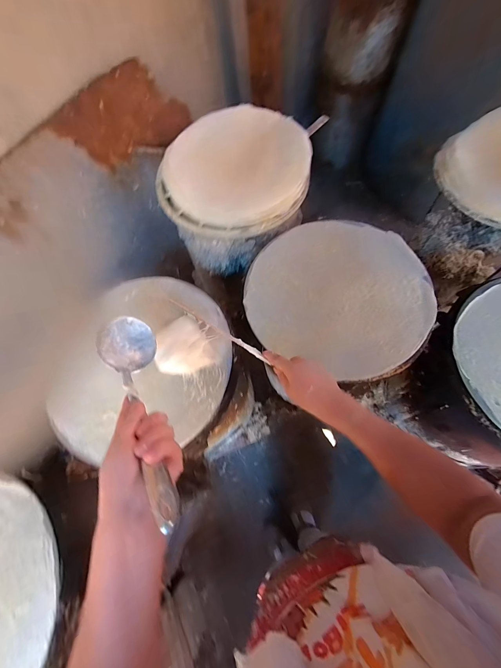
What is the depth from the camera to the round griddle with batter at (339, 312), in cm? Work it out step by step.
Edges: (243, 301), (437, 302)
Actual size across the line of sight ≈ 39.8 cm
Size in the image = √((437 − 243)² + (302 − 301)²) = 194 px
Focal length ≈ 270 px
Depth = focal length × actual size / size in the image = 270 × 39.8 / 194 = 55.4 cm
